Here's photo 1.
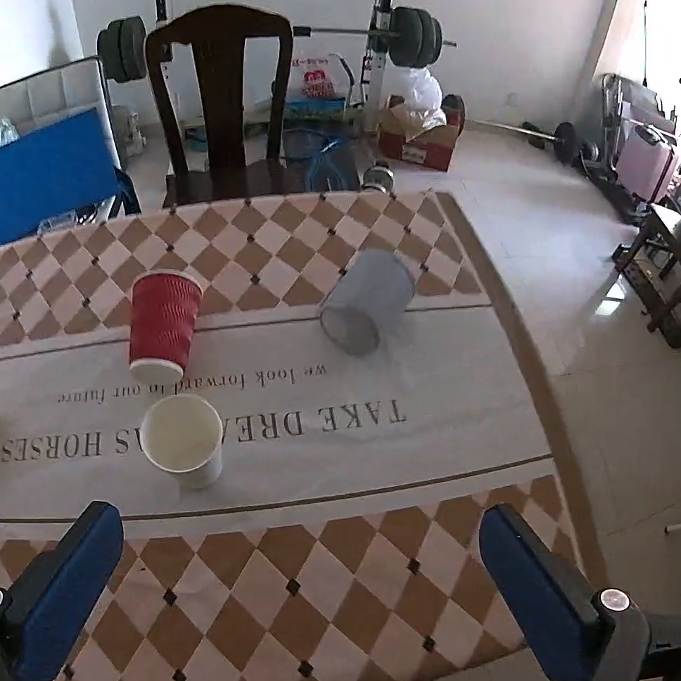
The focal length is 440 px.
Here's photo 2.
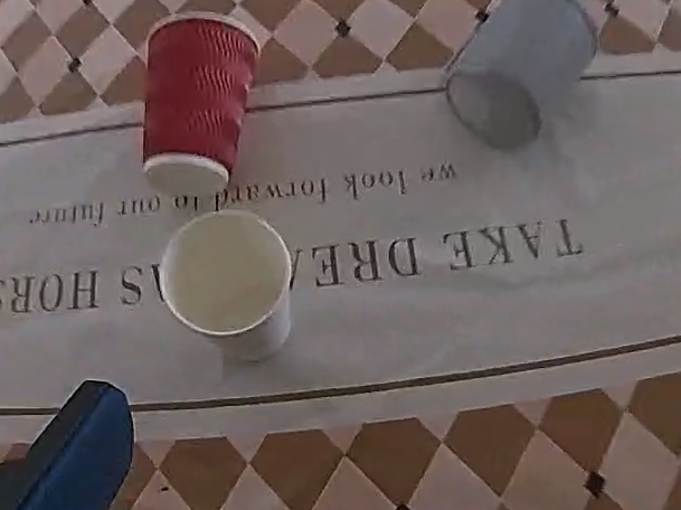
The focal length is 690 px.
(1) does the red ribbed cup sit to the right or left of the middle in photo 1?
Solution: Left.
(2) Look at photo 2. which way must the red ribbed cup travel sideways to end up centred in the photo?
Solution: Right.
